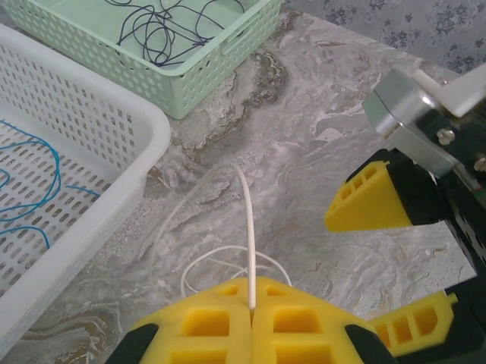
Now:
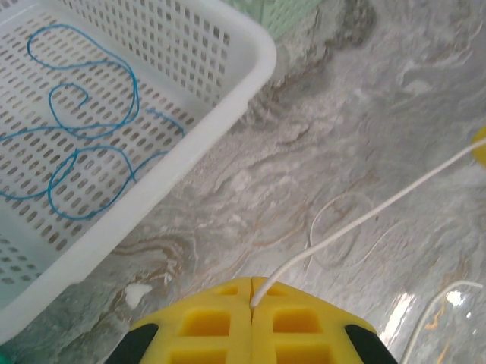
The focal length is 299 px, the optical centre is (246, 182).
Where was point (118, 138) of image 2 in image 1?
[40, 216]
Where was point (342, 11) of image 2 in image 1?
[257, 73]
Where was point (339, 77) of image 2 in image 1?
[257, 133]
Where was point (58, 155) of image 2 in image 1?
out of view
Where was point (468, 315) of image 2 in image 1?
hidden
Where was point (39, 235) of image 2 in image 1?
out of view
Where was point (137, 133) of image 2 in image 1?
[60, 209]
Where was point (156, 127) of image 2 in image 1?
[80, 200]
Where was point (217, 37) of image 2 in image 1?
[121, 117]
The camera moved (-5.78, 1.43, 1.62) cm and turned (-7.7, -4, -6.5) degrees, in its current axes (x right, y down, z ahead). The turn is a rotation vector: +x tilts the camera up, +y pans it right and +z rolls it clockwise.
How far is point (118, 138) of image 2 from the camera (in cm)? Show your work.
Match in image 1: (40, 216)
Lens distortion: small
Without the rotation = (40, 216) rotated by (7.7, 4, 6.5) degrees = (69, 154)
Disparity in x = 69 − 118 = -49 px
Pixels from centre = 69 − 246 = -177 px
Depth = (focal length × move right − pixels from centre × move ahead) ÷ disparity = (299 × (-5.78) − (-177) × 1.62) ÷ (-49) = (-1728.22 − (-286.74)) ÷ (-49) = -1441.48 ÷ (-49) = 29.4 cm
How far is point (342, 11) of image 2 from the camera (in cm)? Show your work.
Match in image 1: (257, 73)
Lens distortion: small
Without the rotation = (257, 73) rotated by (7.7, 4, 6.5) degrees = (295, 27)
Disparity in x = 295 − 342 = -47 px
Pixels from centre = 295 − 246 = 49 px
Depth = (focal length × move right − pixels from centre × move ahead) ÷ disparity = (299 × (-5.78) − 49 × 1.62) ÷ (-47) = (-1728.22 − 79.38) ÷ (-47) = -1807.6 ÷ (-47) = 38.5 cm
